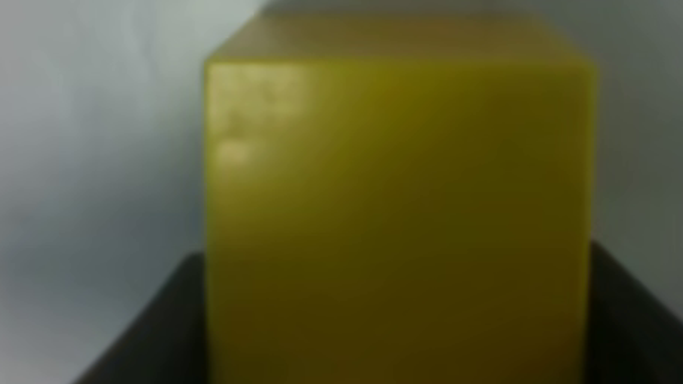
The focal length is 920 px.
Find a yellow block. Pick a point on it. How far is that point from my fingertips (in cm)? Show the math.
Where the fingertips would meet: pixel (371, 292), depth ≈ 12.0 cm
Yellow block: pixel (396, 213), depth ≈ 10.4 cm
Ahead = object depth − fingertip depth = 10.4 − 12.0 = -1.6 cm
Right of the fingertips ≈ 0.3 cm
Down from the fingertips ≈ -1.3 cm
Distance = √(ahead² + right² + down²) = √((-1.6)² + 0.3² + (-1.3)²) = 2.1 cm
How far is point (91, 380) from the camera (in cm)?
10.2
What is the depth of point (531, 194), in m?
0.103
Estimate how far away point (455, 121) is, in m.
0.102
